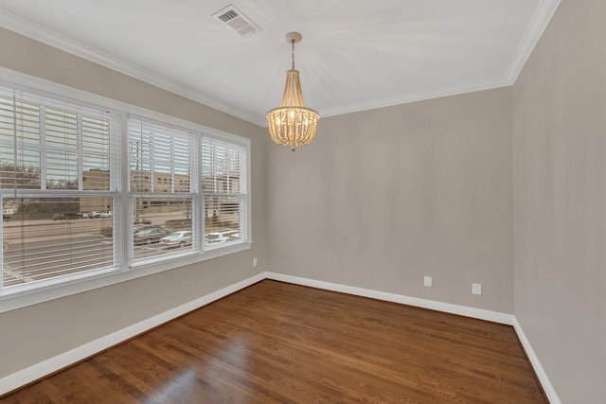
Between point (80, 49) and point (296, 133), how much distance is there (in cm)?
199

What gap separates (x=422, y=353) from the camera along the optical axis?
234cm

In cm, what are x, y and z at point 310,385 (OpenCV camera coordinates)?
(5, 138, 195)

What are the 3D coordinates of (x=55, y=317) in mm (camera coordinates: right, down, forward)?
(-2005, 936, 2100)

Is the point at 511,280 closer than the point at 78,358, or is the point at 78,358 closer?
the point at 78,358

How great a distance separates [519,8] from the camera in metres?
1.81

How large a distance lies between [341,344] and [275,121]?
2150 millimetres

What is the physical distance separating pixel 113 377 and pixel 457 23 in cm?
383

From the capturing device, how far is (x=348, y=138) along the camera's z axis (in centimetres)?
374

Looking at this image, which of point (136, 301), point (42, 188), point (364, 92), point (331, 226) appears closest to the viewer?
point (42, 188)

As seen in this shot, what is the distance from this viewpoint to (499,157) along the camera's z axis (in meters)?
2.86

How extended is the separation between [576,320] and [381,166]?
7.86 ft

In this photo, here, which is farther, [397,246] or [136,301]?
[397,246]

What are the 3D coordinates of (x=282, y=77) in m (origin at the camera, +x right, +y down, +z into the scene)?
(-0.22, -1.37, 2.83)

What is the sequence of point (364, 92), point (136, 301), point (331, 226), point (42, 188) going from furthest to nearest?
point (331, 226)
point (364, 92)
point (136, 301)
point (42, 188)

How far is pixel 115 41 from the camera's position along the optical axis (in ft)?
7.18

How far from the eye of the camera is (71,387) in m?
1.93

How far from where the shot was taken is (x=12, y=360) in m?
1.89

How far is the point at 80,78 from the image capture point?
7.39ft

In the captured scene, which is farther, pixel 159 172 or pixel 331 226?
pixel 331 226

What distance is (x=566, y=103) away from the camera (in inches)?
62.4

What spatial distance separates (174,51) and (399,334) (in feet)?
11.5

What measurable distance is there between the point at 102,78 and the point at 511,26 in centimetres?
350
